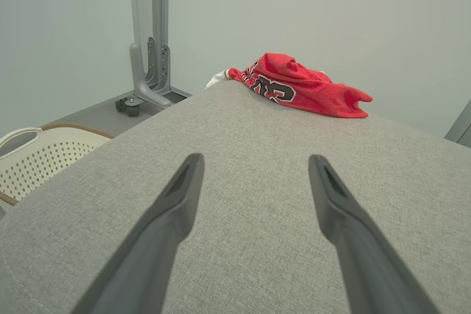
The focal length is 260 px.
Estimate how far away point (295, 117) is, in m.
0.389
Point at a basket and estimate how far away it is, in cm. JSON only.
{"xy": [35, 160], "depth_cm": 59.9}
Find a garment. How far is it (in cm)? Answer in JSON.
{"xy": [299, 88], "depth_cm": 39.3}
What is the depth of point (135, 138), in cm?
31.5
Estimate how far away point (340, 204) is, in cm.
7.8
